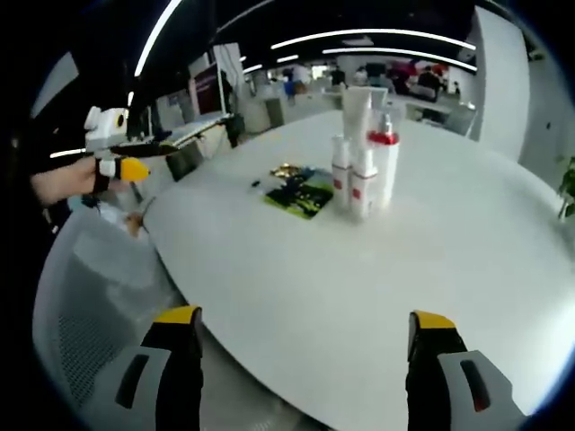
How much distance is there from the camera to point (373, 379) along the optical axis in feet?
0.409

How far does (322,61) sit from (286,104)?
174.4 cm

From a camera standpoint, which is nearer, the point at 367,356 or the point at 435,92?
the point at 367,356

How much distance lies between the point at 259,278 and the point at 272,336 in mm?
79

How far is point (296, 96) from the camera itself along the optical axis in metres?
2.442

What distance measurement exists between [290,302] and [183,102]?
4.796 meters

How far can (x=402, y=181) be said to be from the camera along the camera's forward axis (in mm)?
353

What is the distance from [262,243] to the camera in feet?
0.910

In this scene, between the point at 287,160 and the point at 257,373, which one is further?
the point at 287,160

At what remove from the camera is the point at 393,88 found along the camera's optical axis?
2532 millimetres

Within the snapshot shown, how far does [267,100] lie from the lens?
9.486 feet

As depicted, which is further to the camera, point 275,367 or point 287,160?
point 287,160

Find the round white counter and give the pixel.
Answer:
(467,242)

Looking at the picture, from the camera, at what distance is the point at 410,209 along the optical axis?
288 millimetres

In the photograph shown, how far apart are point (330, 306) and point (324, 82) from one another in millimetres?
3721

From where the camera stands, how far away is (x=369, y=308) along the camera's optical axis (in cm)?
18.3

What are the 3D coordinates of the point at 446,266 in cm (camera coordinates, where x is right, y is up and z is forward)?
(20.0, -5.7, 19.7)

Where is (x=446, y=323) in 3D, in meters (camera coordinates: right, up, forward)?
(0.078, -0.053, 0.067)
